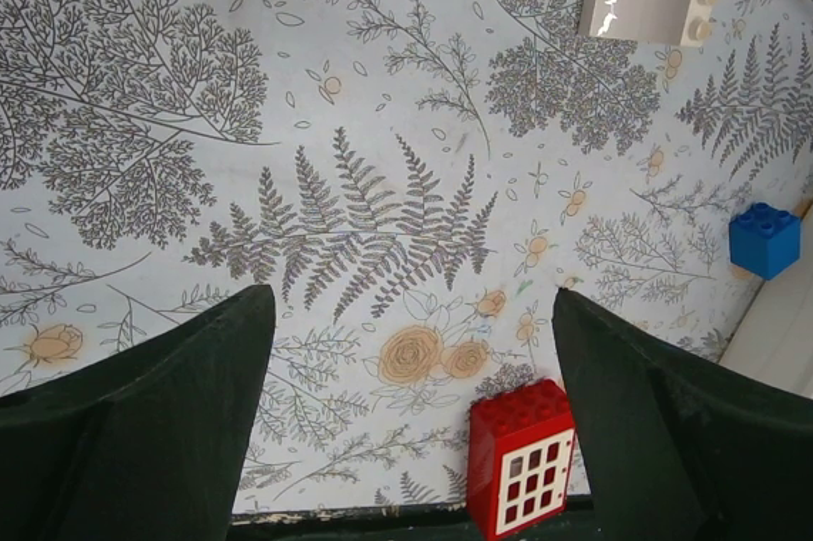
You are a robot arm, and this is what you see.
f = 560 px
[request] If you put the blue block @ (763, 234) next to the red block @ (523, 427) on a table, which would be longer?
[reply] the red block
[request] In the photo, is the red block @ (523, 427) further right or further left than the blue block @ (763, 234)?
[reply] left
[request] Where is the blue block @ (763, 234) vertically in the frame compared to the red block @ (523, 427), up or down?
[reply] up
